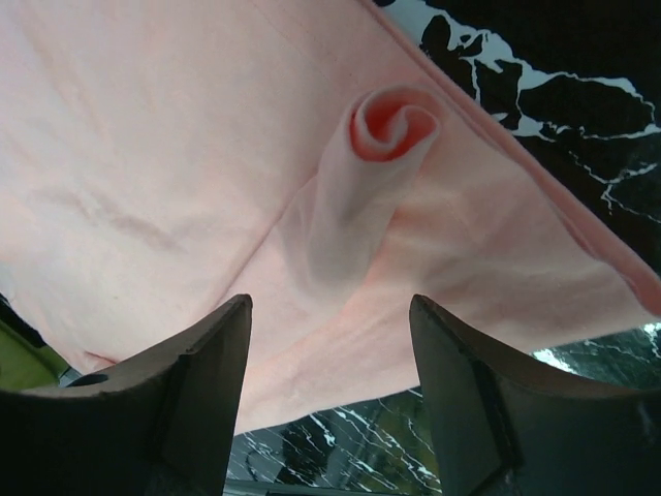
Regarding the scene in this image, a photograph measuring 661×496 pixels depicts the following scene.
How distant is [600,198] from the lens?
0.349ft

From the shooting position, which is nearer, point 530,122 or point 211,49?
point 530,122

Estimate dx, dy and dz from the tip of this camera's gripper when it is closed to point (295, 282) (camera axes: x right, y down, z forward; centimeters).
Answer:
(-1.6, -0.5, 3.9)

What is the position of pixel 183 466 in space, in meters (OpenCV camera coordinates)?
(-0.031, 0.044, 0.083)

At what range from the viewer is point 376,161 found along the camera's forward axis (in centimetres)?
10.0

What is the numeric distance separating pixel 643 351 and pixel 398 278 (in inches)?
3.31

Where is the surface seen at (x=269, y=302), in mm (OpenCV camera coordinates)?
(-35, 27, 218)

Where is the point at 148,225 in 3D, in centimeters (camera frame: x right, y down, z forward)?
(-10.6, -1.5, 23.0)

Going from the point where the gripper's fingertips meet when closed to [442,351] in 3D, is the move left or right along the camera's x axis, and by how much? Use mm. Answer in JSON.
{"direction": "right", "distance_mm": 30}

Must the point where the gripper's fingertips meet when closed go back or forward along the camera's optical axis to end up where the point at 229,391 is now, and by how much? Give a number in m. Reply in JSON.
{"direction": "back", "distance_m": 0.032}

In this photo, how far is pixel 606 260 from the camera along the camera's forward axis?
11.0 centimetres

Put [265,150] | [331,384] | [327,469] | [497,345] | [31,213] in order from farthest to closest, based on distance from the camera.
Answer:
[327,469] > [31,213] > [331,384] > [265,150] > [497,345]

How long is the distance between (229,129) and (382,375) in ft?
0.457

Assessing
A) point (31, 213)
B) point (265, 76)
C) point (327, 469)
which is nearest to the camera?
point (265, 76)

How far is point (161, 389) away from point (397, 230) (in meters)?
0.090

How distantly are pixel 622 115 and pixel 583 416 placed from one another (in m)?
0.077

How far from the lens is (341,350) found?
0.710ft

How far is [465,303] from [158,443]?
0.111 meters

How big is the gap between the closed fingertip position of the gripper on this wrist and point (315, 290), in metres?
0.027

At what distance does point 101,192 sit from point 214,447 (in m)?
0.183

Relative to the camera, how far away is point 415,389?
213mm

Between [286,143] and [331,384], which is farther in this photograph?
[331,384]

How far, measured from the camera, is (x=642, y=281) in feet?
0.360

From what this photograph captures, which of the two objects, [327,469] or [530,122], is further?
[327,469]

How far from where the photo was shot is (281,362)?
0.264m

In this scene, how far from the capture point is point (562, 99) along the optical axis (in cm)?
9.6

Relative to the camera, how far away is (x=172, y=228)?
0.719 ft
